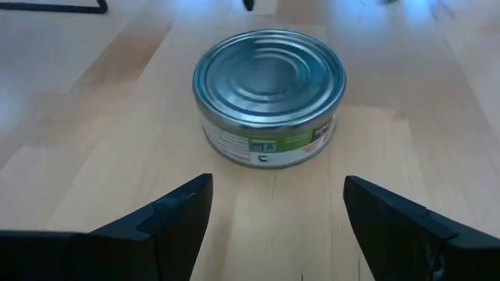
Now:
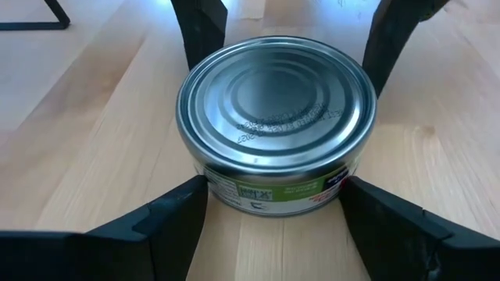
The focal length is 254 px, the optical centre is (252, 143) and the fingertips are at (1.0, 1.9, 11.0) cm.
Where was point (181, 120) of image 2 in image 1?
[197, 90]
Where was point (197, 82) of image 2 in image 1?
[209, 62]
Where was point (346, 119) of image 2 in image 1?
[324, 90]
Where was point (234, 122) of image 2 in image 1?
[239, 94]
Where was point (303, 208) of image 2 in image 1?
[296, 158]
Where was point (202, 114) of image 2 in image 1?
[213, 87]
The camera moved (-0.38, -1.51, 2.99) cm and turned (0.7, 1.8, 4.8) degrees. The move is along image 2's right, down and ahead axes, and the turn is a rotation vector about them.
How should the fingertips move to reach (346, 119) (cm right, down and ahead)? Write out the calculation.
Match in image 1: (324, 90)
Lens distortion: small
Corrected for the turn = (324, 90) rotated by (-0.7, -1.8, -4.8) degrees = (311, 88)
Shift in x = 311 - 346 = -35 px
Pixels from centre = 311 - 252 = 59 px
Depth = (focal length * move right - pixels from centre * move ahead) / shift = (254 * (-0.38) - 59 * 2.99) / (-35) = (-96.52 - 176.41) / (-35) = -272.93 / (-35) = 7.8 cm
Right of the camera = (x - centre x) * depth / focal length = (346 - 252) * 7.8 / 254 = 2.9 cm
Down from the camera = (y - centre y) * depth / focal length = (119 - 143) * 7.8 / 254 = -0.7 cm
From the fingertips = (right, down, depth) - fingertips = (2.9, -0.7, 7.8) - (1.0, 1.9, 11.0) = (1.9, -2.6, -3.2) cm
Is that point where the fingertips would close? no
